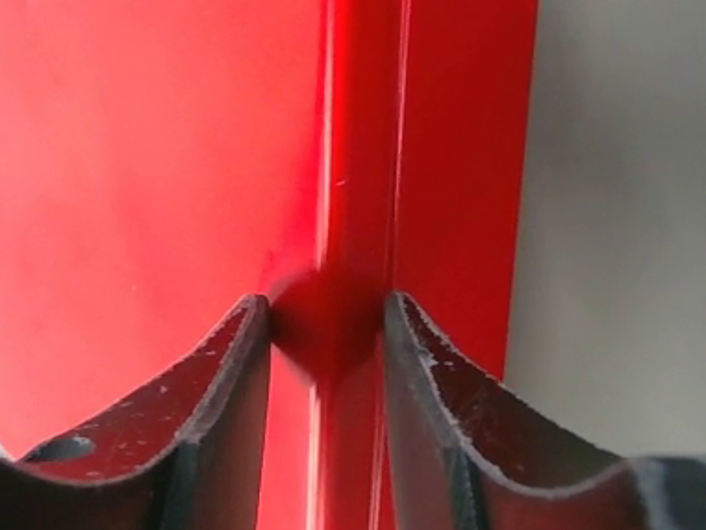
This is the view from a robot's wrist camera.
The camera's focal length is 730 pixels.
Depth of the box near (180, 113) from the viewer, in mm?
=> about 158 millimetres
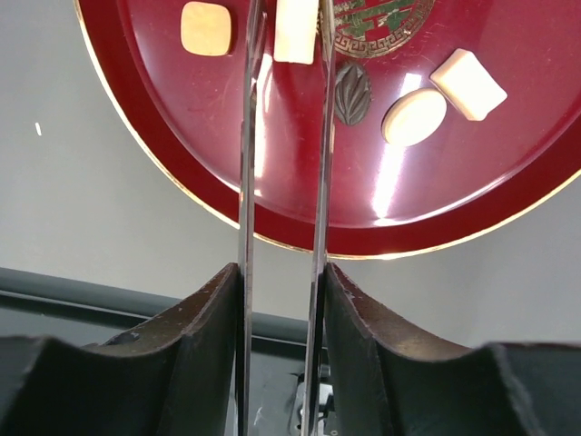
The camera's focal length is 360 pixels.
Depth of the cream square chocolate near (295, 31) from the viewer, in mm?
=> about 184 millimetres
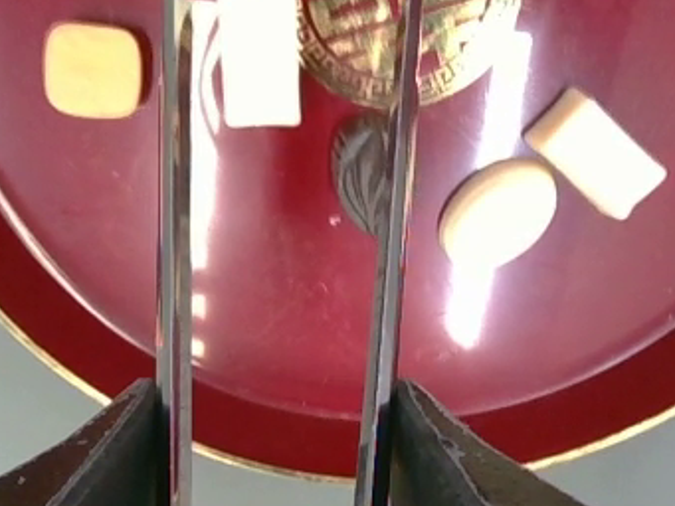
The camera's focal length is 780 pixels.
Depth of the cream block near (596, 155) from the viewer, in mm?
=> about 227 millimetres
